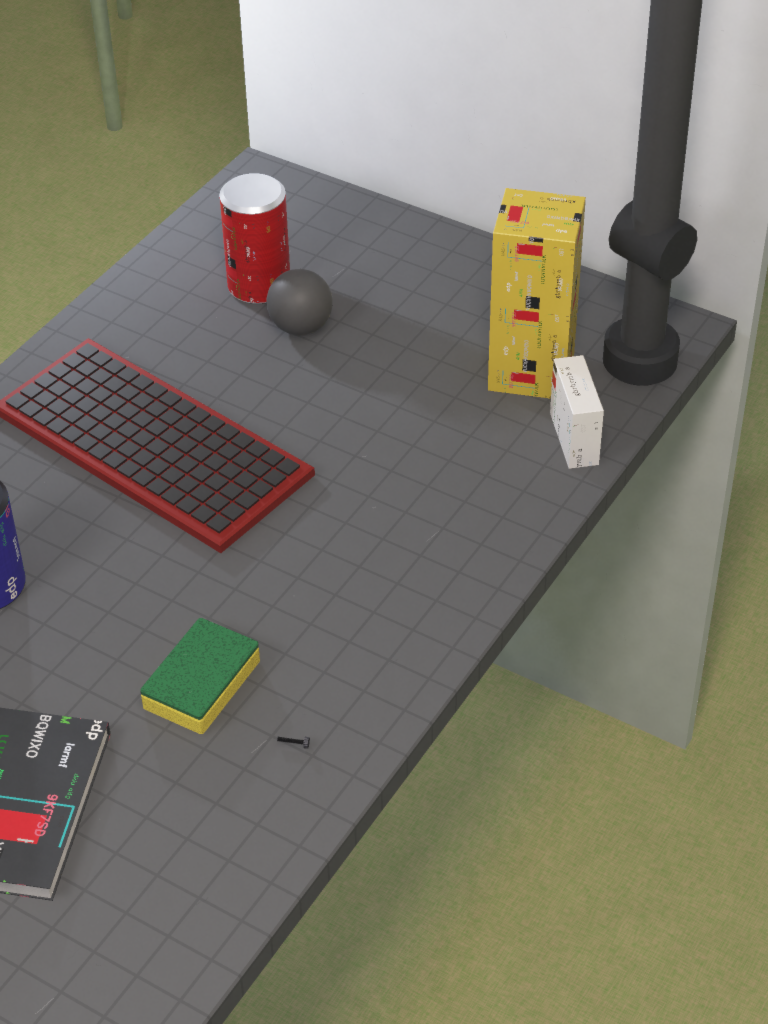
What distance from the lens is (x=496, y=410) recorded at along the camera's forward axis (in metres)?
1.887

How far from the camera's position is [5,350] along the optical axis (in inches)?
121.08

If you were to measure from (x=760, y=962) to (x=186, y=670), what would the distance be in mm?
975

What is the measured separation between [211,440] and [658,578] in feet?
2.312

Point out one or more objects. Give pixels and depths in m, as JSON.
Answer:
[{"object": "can", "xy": [254, 235], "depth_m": 1.939}, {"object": "box", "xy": [534, 289], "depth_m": 1.806}]

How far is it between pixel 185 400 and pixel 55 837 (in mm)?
514

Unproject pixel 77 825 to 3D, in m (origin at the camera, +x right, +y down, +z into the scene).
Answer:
(-0.244, 0.250, 1.546)

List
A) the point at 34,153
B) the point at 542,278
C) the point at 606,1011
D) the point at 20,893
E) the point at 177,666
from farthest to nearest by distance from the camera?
1. the point at 34,153
2. the point at 606,1011
3. the point at 542,278
4. the point at 177,666
5. the point at 20,893

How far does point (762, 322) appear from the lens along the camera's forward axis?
3100mm

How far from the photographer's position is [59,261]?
3.235 m

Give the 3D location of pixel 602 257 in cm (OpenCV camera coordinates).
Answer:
(23.1, -26.9, 205.0)

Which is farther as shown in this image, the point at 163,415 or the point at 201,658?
the point at 163,415

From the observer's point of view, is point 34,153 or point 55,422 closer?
point 55,422

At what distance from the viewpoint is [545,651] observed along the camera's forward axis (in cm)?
252.8

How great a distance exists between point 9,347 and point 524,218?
148.4 centimetres

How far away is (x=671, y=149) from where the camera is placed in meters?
1.726

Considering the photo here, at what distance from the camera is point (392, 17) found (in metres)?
1.999

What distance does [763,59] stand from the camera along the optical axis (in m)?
1.792
